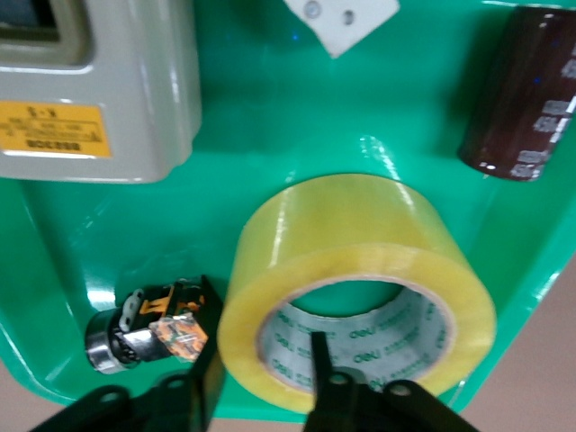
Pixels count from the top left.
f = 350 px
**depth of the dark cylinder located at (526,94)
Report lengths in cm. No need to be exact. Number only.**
11

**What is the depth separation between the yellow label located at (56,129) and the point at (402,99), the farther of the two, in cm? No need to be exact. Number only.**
4

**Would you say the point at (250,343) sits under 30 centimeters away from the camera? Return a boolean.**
true

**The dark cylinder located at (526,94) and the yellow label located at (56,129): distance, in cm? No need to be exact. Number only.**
14

